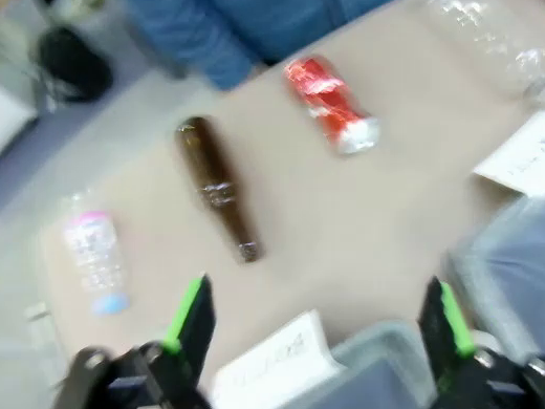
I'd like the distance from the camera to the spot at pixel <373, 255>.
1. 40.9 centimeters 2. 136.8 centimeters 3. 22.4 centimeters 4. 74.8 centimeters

1. 40.9 centimeters

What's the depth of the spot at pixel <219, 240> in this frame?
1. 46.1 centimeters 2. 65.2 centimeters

1. 46.1 centimeters

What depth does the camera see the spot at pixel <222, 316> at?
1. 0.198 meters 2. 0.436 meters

2. 0.436 meters

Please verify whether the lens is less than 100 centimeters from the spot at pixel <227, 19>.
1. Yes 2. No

1. Yes

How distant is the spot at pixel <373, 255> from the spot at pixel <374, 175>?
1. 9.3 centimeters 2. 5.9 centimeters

1. 9.3 centimeters

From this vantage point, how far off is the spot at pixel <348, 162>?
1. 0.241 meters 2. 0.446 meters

2. 0.446 meters

